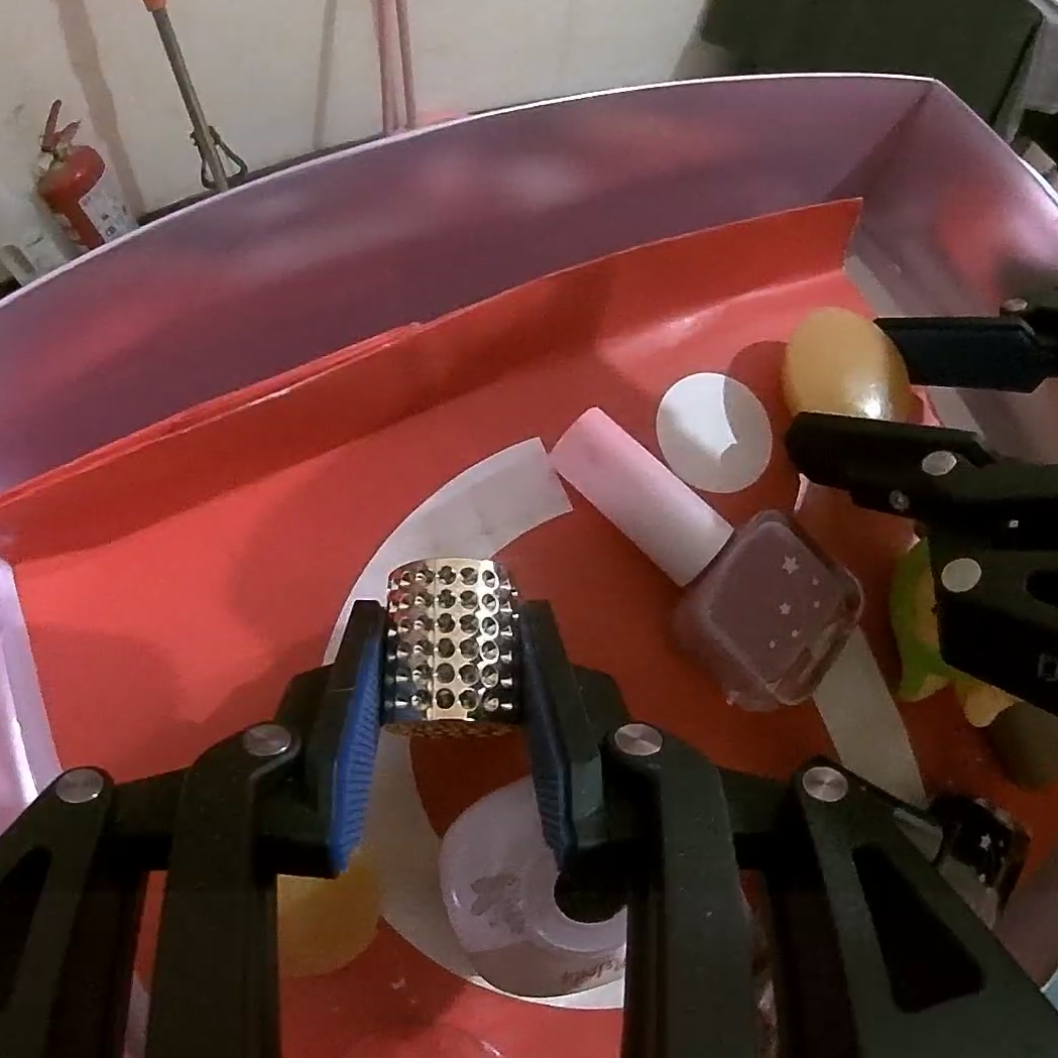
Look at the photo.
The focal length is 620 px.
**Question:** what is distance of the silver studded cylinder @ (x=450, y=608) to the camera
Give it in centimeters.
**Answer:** 10.8

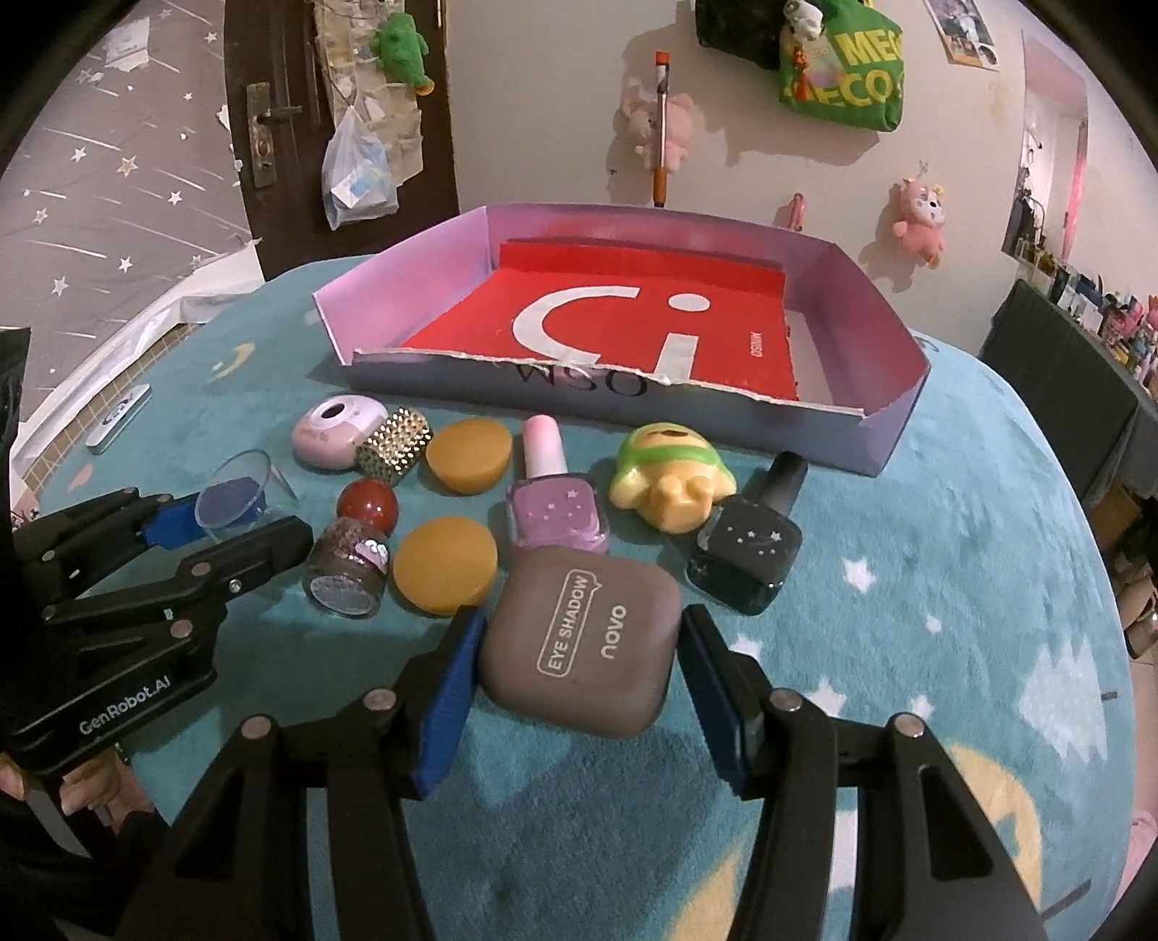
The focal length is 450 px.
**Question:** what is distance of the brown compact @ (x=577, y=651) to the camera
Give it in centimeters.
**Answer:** 10.1

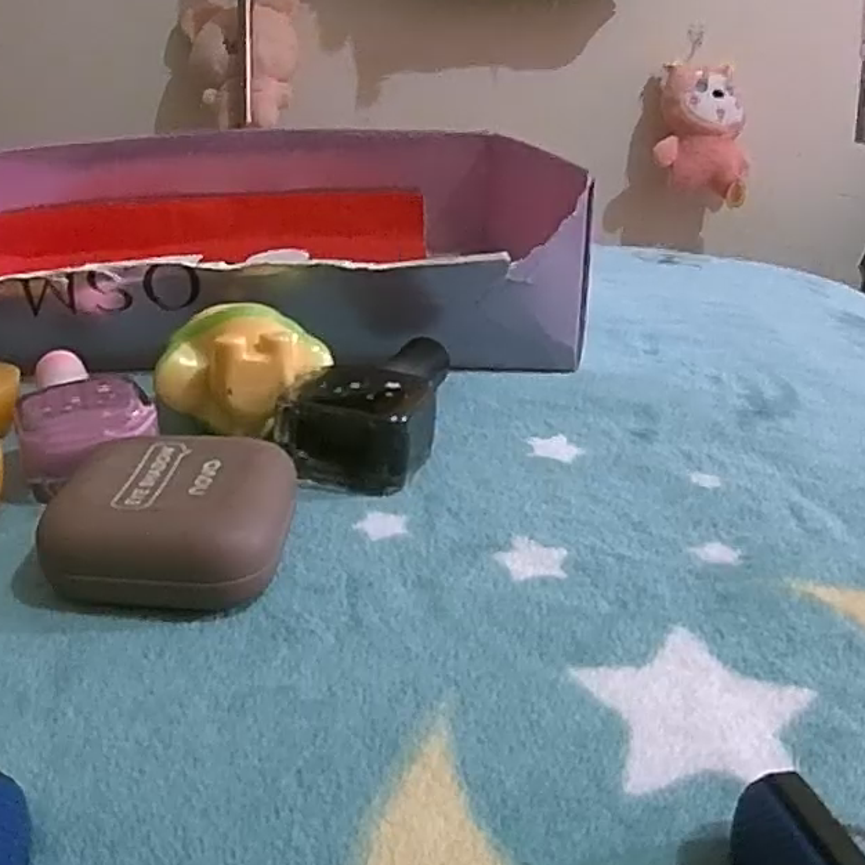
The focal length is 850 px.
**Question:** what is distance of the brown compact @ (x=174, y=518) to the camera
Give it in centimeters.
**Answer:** 15.4

